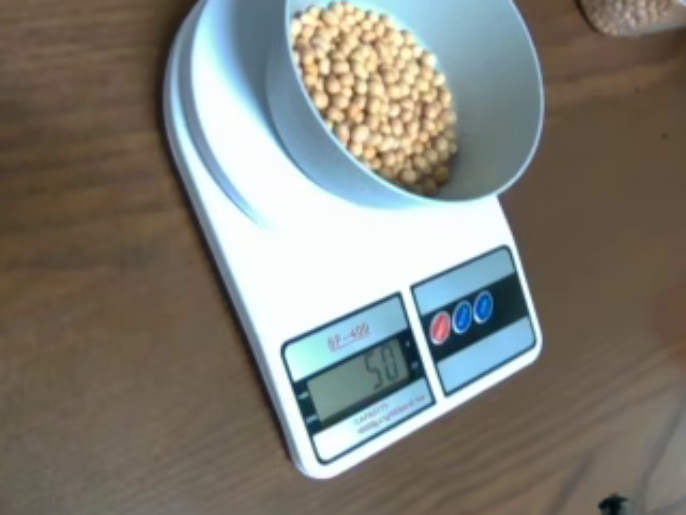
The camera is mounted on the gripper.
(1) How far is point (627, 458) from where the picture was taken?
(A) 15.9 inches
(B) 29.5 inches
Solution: A
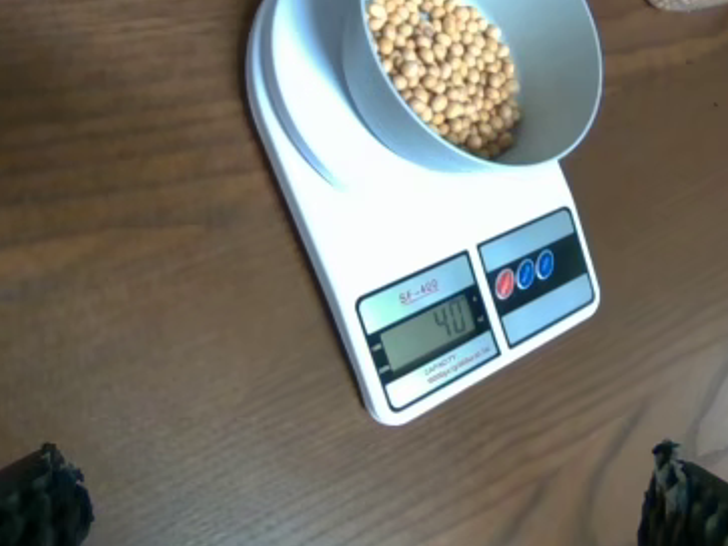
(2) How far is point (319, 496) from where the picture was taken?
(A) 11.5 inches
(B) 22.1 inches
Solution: A
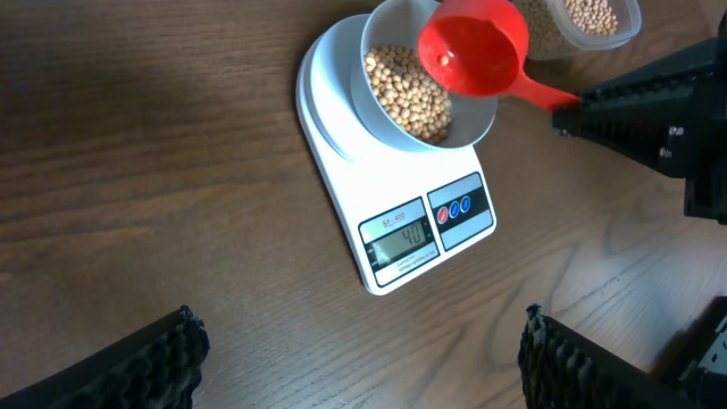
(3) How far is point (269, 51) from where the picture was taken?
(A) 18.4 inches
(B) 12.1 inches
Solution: B
